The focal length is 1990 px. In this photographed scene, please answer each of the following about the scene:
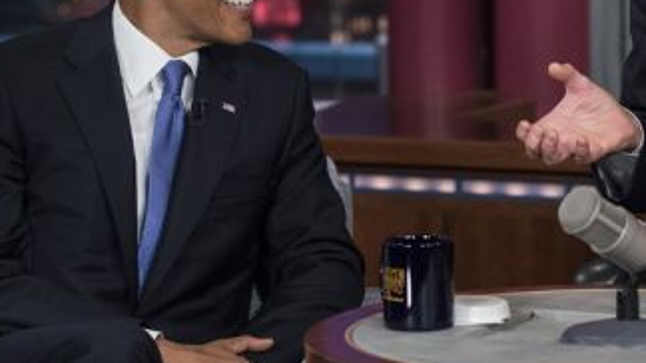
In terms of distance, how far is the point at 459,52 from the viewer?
5244 millimetres

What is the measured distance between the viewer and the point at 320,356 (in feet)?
6.61

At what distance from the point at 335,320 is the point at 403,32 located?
3.17 metres

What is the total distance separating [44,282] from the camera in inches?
100.0

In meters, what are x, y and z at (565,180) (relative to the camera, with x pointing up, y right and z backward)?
(0.00, 0.49, -4.02)

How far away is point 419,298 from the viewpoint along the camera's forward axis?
2099 mm

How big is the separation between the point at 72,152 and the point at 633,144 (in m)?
0.73

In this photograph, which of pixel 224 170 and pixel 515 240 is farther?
pixel 515 240

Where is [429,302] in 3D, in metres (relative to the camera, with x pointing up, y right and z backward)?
(-0.13, 0.11, -2.10)

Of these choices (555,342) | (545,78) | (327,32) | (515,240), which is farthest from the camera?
(327,32)

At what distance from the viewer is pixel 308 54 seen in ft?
34.7

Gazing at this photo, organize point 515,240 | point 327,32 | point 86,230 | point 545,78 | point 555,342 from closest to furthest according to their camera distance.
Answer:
point 555,342
point 86,230
point 515,240
point 545,78
point 327,32

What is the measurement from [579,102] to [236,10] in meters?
0.57

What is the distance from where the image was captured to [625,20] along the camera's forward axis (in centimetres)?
536

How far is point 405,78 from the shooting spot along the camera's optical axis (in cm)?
529

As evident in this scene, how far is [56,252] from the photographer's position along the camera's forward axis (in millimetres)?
2582

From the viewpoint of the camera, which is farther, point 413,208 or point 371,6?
point 371,6

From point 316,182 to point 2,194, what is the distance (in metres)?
0.41

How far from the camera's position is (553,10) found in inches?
201

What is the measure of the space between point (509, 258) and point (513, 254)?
0.01 m

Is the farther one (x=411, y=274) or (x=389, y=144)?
(x=389, y=144)

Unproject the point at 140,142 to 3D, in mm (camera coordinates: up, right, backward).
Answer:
(52, -239, -2647)

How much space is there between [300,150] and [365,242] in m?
1.58
